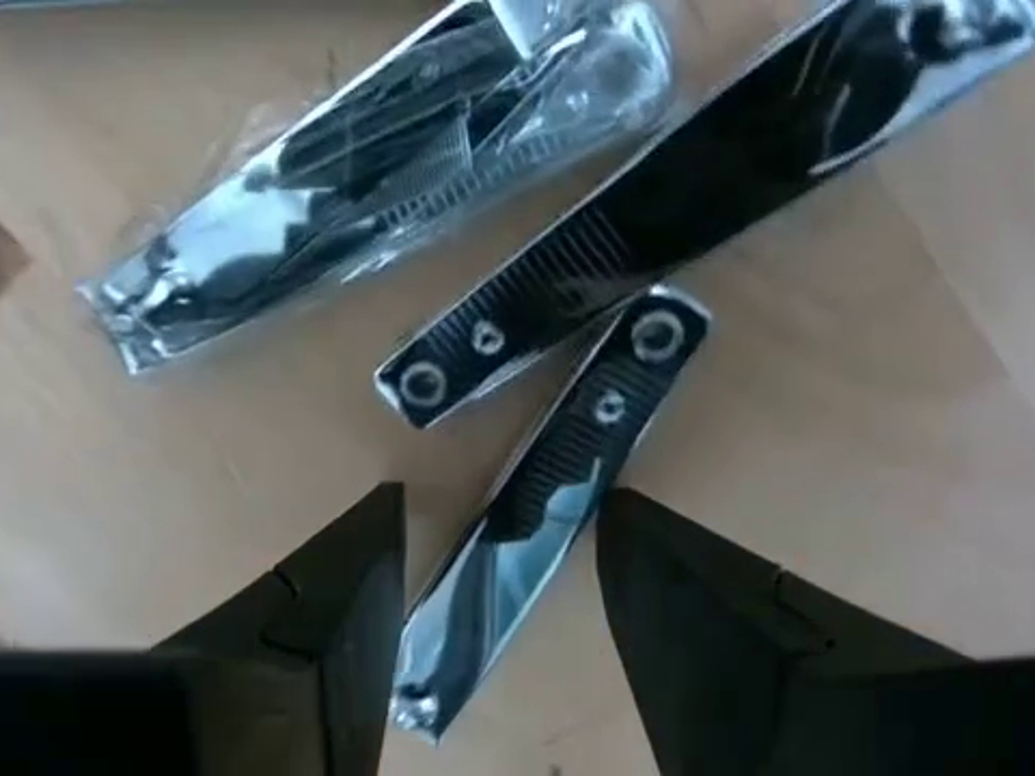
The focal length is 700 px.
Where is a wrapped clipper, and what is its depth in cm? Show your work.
Location: (374, 184)
Endpoints: (339, 90), (417, 246)
Size in pixels = √((417 − 339)² + (246 − 90)²) = 174 px
Actual size ≈ 2.0 cm
Distance = focal length × actual size / size in pixels = 700 × 2.0 / 174 = 8.0 cm
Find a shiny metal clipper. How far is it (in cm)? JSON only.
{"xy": [546, 507], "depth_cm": 9.8}
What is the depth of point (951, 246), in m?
0.082
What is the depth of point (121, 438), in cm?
10.8
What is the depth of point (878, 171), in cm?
8.1
